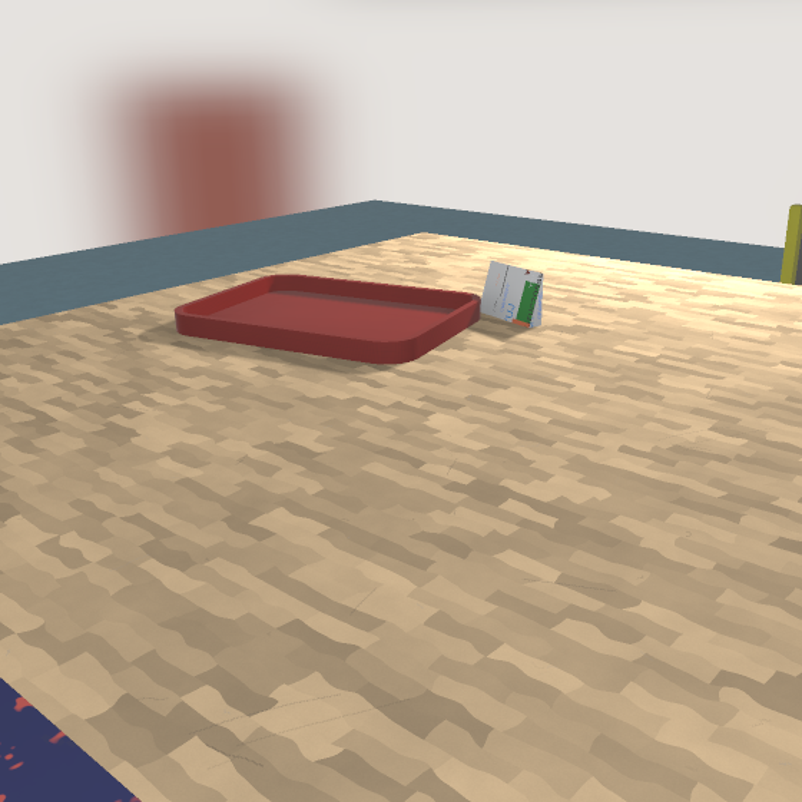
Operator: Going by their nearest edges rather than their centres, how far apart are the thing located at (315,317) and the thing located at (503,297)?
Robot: 0.3 in
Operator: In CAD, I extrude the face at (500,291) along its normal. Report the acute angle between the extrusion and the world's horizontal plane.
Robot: 17°
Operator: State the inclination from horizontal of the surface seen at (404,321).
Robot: 0°
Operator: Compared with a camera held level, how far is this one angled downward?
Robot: 20°
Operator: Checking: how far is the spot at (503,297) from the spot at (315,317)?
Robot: 7.6 in
